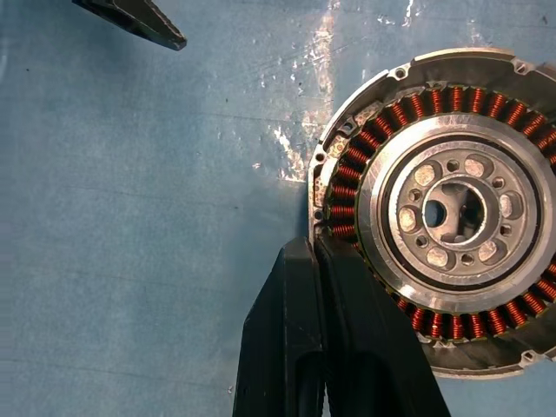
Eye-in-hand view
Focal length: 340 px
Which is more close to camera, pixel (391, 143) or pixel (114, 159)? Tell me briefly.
Pixel (391, 143) is nearer the lens.
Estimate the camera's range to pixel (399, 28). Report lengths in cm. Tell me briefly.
13.1 centimetres.
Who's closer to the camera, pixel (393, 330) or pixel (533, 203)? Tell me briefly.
Pixel (393, 330), by the look of it.
